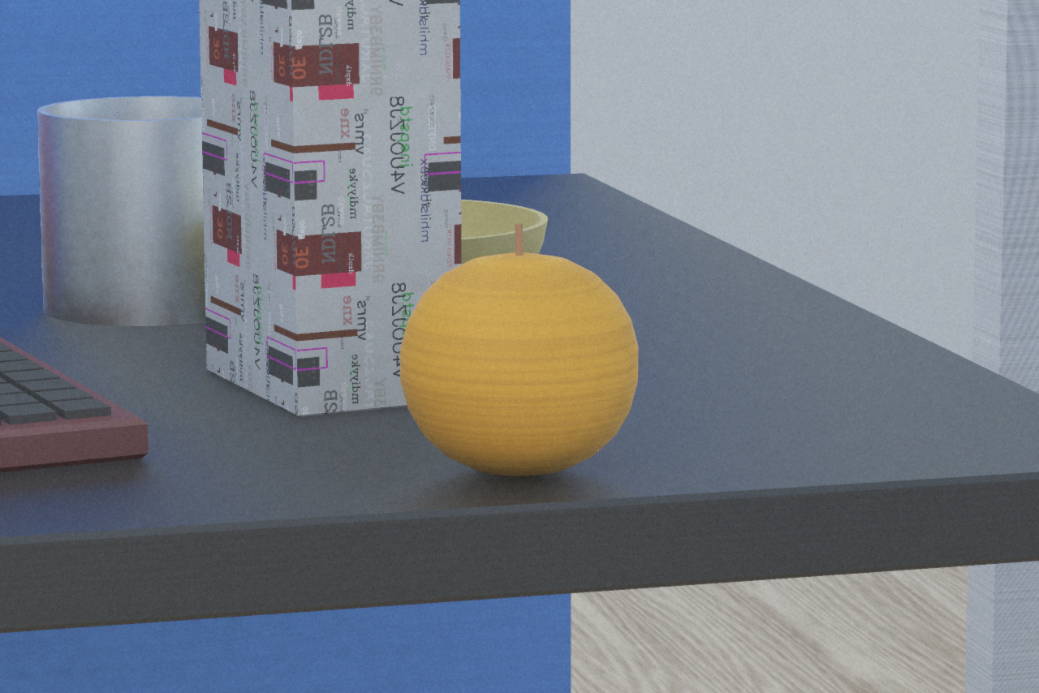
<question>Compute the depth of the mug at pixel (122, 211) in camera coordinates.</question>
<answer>about 138 centimeters</answer>
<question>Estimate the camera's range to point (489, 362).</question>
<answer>about 108 centimeters</answer>
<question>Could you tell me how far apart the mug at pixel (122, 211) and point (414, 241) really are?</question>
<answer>about 20 centimeters</answer>
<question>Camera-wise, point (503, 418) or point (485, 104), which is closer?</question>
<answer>point (503, 418)</answer>
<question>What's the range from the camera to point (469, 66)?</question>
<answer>about 188 centimeters</answer>
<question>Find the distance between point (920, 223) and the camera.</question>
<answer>about 474 centimeters</answer>
